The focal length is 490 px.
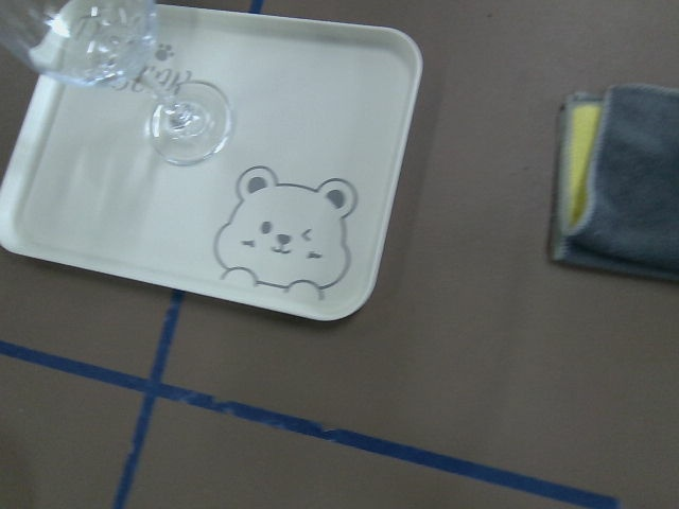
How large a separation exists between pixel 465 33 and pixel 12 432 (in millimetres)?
464

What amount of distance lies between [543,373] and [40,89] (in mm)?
461

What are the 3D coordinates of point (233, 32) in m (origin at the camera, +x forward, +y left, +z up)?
(0.405, 0.088, 0.183)

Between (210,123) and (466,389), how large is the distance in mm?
281

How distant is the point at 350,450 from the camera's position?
0.335 metres

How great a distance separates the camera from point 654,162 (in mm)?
329

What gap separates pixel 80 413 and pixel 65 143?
220mm

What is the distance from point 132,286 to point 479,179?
27.6 cm

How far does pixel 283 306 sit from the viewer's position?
35.3cm

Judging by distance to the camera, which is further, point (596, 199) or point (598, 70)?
point (598, 70)

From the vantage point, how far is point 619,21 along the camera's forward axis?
367 mm

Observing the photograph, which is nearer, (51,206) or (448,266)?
(448,266)

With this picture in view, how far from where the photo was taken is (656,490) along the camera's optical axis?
303mm

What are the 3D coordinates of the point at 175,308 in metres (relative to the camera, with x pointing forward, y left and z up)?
(0.373, 0.126, -0.042)

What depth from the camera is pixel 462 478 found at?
0.321 meters

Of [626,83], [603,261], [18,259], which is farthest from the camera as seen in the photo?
[18,259]

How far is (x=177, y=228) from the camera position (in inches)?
15.10

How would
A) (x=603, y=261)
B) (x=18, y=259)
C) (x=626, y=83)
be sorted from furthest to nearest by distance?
(x=18, y=259)
(x=626, y=83)
(x=603, y=261)

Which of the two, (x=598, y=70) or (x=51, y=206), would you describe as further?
(x=51, y=206)

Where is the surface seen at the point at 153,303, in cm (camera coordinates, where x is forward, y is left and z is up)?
(37.6, 14.4, -3.9)

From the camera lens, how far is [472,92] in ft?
1.221

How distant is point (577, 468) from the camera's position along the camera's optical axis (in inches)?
12.27

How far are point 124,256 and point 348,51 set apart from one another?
239 millimetres
